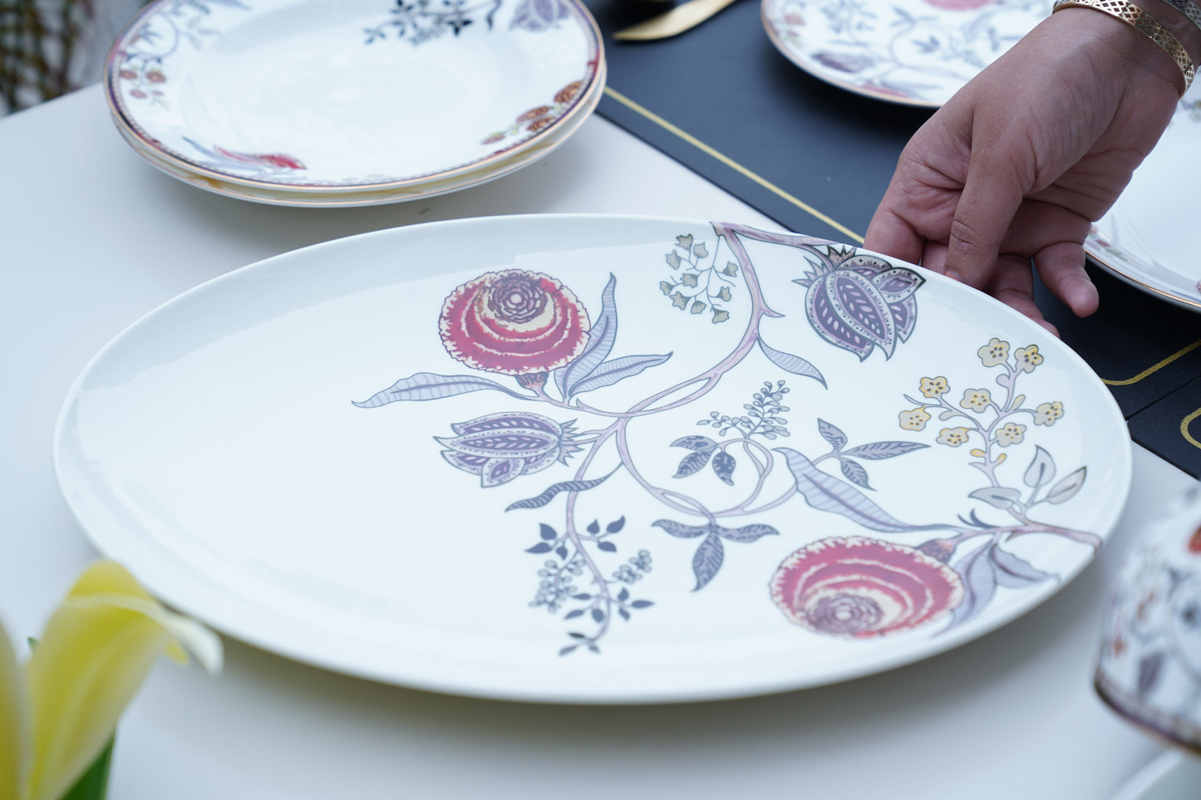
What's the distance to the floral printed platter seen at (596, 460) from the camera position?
45.5 cm
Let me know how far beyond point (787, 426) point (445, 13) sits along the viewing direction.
18.2 cm
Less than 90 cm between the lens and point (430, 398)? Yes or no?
yes
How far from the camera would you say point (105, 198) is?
57.3 cm
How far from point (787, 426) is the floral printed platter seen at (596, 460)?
6.8 cm
